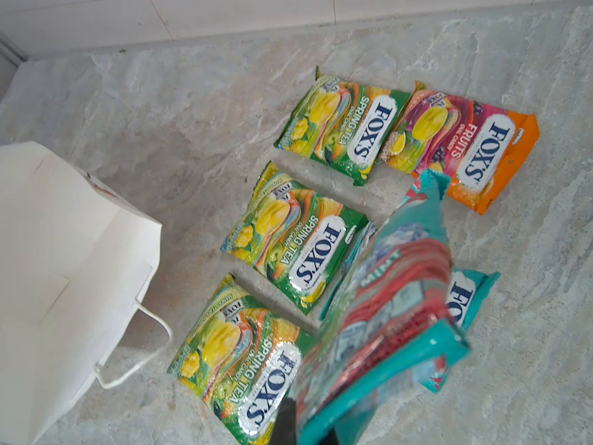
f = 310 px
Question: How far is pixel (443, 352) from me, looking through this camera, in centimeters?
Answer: Close to 7.5 cm.

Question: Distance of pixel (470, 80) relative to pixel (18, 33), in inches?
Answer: It comes to 35.6 in.

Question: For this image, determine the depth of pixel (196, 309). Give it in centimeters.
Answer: Looks like 41.9 cm.

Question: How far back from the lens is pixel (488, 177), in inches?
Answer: It's 14.3 in away.

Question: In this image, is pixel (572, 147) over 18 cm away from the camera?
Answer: Yes.

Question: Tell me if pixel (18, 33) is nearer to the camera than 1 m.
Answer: Yes.

